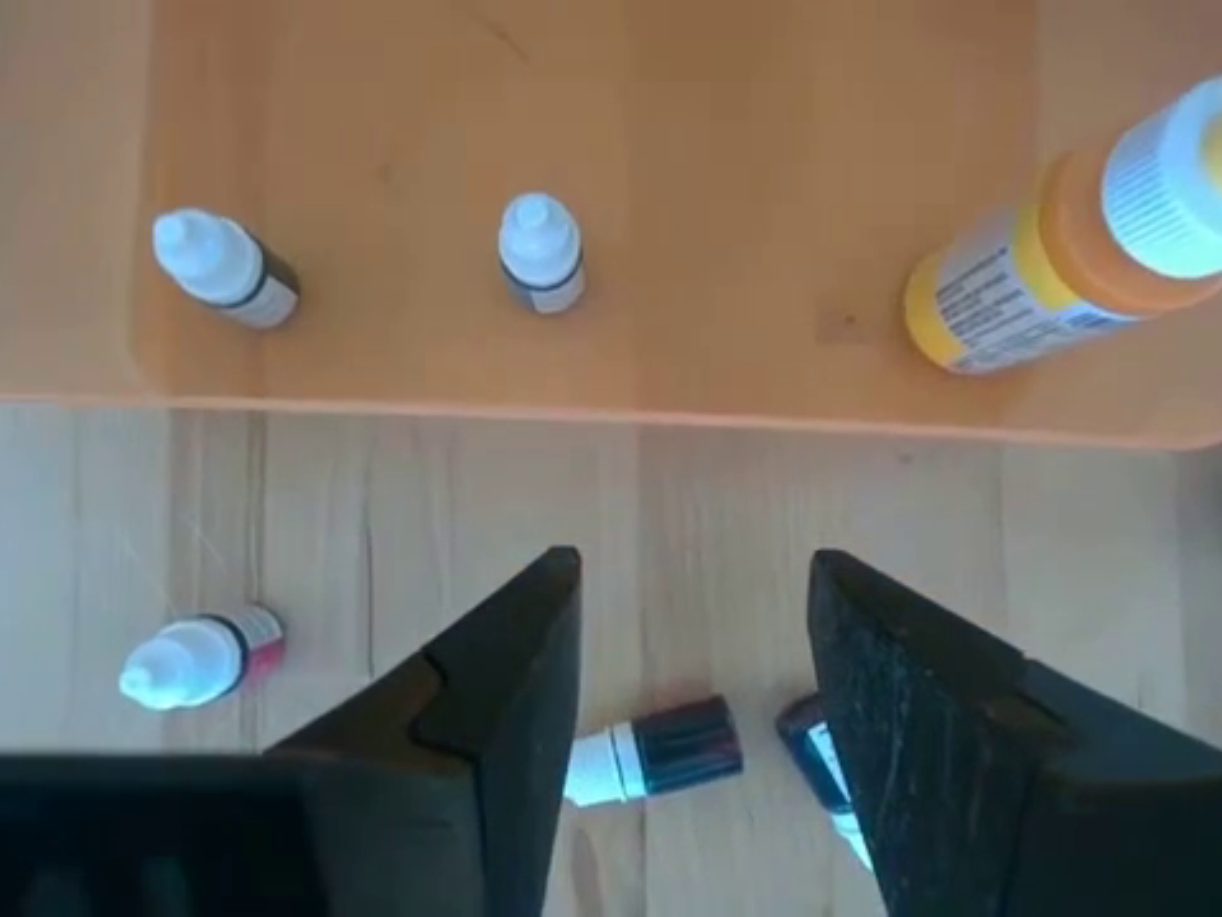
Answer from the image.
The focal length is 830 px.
Query: What's the small bottle at <225, 268>'s width?
[a] 3.1 centimetres
[b] 1.7 centimetres
Result: b
Query: Which one is farther, camera-wise: the orange tray at <772, 141> or the small bottle at <225, 268>?
[a] the orange tray
[b] the small bottle
Result: a
